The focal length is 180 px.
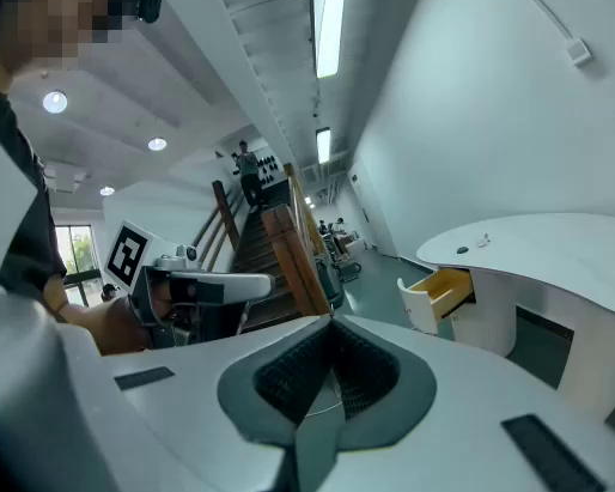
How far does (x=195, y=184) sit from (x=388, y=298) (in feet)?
10.999

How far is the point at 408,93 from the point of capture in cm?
101.3

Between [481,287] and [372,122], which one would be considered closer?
[481,287]

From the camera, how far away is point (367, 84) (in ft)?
4.825

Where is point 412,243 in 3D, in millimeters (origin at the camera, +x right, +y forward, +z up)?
(1439, 2235, 14)

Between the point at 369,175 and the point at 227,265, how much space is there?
109.67 inches

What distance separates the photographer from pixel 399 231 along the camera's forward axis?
2564 mm

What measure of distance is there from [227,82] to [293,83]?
78.6 cm

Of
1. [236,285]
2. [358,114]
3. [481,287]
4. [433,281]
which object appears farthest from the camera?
[358,114]

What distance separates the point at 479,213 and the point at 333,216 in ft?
13.405

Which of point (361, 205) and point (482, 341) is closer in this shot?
point (482, 341)

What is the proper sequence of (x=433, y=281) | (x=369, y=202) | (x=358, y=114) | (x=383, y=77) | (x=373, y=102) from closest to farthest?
(x=433, y=281), (x=383, y=77), (x=373, y=102), (x=358, y=114), (x=369, y=202)

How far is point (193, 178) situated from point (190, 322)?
129.49 inches

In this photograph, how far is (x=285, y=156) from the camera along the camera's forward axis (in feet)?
9.037

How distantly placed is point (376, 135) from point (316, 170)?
2144mm

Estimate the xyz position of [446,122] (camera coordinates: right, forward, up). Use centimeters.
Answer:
(91.0, 82.2, 82.0)

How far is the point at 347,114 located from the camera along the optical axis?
7.482ft

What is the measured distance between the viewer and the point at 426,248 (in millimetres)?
905

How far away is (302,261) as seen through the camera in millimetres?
1039

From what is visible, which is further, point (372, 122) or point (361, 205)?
point (361, 205)

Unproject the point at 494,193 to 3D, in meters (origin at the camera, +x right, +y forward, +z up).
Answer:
(1.106, 0.706, 0.296)

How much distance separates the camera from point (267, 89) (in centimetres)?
145.2

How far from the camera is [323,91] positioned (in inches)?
66.16
